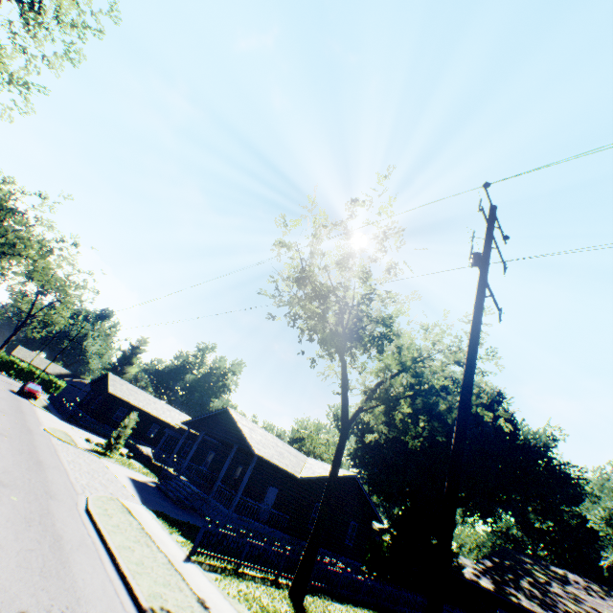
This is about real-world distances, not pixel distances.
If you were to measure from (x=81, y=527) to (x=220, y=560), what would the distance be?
567 cm

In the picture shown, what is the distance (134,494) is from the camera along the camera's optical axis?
16625 millimetres

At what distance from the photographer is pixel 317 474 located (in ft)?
74.4

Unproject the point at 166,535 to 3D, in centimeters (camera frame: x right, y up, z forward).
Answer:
(-559, -914, 1222)

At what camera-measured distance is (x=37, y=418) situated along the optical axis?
2556cm

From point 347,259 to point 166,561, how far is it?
14.2 meters

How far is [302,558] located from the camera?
44.1 ft

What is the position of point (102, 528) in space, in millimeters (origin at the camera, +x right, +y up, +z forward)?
(-6583, -7138, 9867)

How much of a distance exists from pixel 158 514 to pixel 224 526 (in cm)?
455

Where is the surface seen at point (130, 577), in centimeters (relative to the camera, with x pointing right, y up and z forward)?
(-446, -687, 778)

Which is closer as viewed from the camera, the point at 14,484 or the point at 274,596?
the point at 14,484

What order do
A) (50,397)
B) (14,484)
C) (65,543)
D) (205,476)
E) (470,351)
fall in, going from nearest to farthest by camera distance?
1. (470,351)
2. (65,543)
3. (14,484)
4. (205,476)
5. (50,397)

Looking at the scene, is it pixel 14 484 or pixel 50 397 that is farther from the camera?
pixel 50 397

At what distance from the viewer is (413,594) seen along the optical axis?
21953mm

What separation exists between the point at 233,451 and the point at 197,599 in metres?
13.2

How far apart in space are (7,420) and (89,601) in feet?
61.7

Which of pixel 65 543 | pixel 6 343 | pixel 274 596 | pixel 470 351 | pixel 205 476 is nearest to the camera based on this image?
pixel 470 351

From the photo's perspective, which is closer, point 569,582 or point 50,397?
point 569,582

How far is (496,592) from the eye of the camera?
12.1m

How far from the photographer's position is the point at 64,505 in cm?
1057

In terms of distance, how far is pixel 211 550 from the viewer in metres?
13.4

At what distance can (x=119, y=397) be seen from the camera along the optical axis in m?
39.3

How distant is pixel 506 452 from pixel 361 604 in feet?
99.9
